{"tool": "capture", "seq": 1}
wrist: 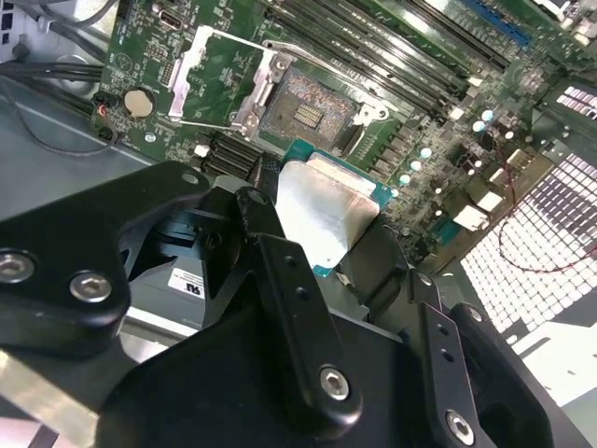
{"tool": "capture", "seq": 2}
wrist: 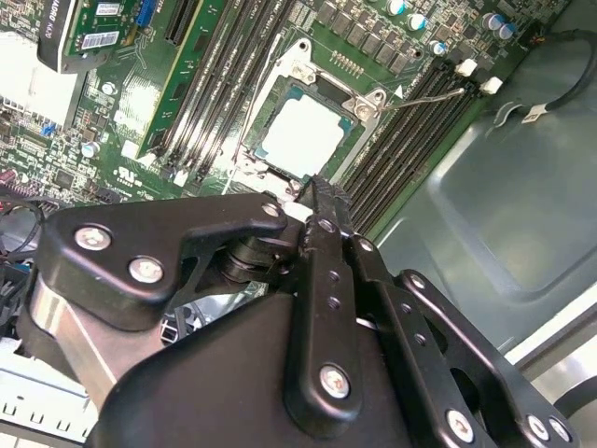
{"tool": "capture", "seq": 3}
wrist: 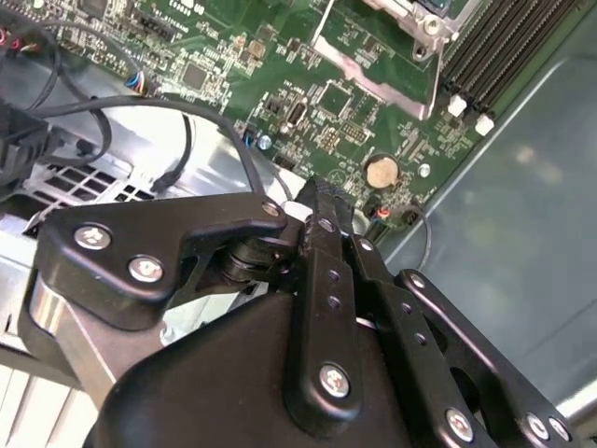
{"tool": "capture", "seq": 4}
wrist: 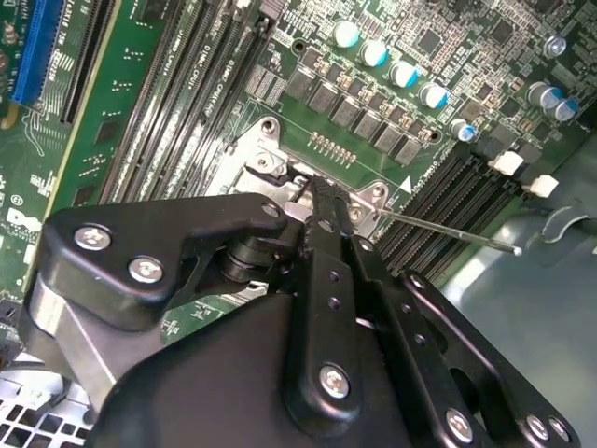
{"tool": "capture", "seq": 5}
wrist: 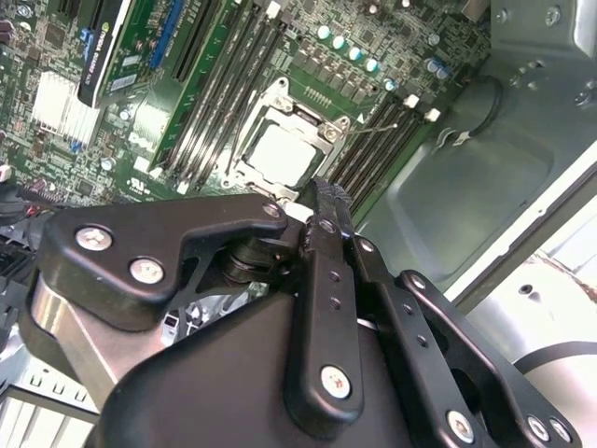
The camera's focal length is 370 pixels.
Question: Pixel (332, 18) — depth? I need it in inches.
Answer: 10 inches

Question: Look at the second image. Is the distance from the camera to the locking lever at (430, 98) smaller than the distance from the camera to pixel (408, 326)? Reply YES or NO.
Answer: NO

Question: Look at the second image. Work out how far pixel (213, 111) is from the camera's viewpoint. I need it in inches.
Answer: 9 inches

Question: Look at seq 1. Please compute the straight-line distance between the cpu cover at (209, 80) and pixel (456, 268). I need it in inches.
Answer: 10 inches

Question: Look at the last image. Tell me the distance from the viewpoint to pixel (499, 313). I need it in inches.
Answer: 14 inches

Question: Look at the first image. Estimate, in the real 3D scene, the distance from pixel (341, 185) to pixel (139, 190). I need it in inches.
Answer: 3 inches

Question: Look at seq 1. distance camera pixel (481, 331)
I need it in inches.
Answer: 4 inches

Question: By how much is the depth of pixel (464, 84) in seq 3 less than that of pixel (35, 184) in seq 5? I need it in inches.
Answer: 4 inches

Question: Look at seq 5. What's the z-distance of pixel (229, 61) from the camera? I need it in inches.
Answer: 10 inches

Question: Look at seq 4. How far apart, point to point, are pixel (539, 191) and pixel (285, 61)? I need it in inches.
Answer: 4 inches

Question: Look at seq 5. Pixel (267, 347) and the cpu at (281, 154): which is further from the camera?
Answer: the cpu at (281, 154)

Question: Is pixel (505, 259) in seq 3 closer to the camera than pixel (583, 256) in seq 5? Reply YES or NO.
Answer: YES

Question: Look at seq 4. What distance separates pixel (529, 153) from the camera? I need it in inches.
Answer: 6 inches

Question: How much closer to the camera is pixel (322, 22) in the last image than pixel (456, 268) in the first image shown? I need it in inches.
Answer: 2 inches

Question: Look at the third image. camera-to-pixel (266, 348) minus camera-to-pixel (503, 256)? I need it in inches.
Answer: -7 inches

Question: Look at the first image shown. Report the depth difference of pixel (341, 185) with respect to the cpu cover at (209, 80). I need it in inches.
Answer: -5 inches

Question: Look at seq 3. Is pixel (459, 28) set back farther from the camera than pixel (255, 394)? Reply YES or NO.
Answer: YES

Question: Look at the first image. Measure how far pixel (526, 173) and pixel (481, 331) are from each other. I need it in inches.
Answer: 9 inches

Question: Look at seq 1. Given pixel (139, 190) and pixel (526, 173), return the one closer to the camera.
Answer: pixel (139, 190)

